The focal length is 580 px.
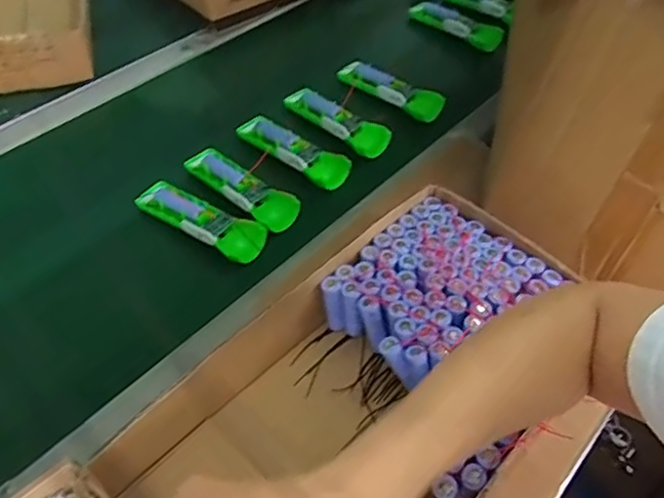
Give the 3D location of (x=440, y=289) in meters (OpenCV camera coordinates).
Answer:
(0.096, 0.036, 0.512)

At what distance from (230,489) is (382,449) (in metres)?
0.083

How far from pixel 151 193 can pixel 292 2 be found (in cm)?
46.8

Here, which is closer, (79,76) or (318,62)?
(79,76)

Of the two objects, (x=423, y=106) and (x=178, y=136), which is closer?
(x=423, y=106)

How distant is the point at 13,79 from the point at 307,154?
0.421m

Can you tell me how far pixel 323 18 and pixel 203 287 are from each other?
57.2cm

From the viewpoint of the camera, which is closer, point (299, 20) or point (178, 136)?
point (299, 20)

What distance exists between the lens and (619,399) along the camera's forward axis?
1.170ft

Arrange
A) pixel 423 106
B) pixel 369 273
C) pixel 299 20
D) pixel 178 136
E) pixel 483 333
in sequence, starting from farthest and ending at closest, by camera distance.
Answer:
pixel 178 136, pixel 299 20, pixel 423 106, pixel 369 273, pixel 483 333

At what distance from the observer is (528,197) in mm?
624

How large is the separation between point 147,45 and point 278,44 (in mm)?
241

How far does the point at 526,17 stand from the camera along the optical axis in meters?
0.526

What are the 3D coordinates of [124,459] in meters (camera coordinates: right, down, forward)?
(-0.166, 0.169, 0.466)

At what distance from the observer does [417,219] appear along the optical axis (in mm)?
564

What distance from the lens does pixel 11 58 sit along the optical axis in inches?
29.90

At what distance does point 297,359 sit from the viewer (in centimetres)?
53.9

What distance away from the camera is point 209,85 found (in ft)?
3.563

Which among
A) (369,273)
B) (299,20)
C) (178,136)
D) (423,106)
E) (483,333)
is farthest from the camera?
(178,136)

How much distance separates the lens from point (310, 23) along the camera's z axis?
41.10 inches

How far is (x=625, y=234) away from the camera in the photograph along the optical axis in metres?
0.554

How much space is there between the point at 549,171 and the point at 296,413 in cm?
34.3

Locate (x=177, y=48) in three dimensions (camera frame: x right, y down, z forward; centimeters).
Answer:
(-23.1, -29.9, 86.7)
